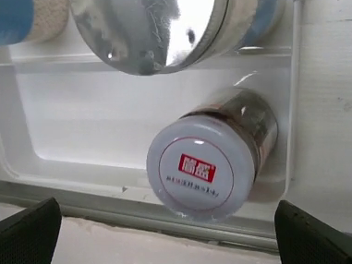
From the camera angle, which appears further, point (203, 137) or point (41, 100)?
point (41, 100)

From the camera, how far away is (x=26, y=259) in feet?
0.381

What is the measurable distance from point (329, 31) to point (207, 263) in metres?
0.221

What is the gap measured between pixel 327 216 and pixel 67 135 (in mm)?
245

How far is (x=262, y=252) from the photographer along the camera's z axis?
1.015 ft

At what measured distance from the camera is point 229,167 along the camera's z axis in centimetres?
18.8

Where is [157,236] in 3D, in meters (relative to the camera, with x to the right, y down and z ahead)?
(-0.018, 0.103, 0.348)

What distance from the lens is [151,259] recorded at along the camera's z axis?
14.07 inches

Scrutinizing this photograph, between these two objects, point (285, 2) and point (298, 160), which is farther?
point (298, 160)

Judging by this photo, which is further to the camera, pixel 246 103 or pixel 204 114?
pixel 246 103

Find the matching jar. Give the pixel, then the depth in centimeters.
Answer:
(199, 168), 19.5 centimeters

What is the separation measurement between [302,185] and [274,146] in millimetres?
39

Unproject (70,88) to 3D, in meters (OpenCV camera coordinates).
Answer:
(-0.096, -0.039, 0.336)

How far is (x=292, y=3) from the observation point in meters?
0.243

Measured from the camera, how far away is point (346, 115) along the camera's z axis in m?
0.252

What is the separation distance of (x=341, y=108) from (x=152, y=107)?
14.6cm

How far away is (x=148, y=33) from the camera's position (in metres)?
0.126

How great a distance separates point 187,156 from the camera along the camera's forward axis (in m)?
0.196
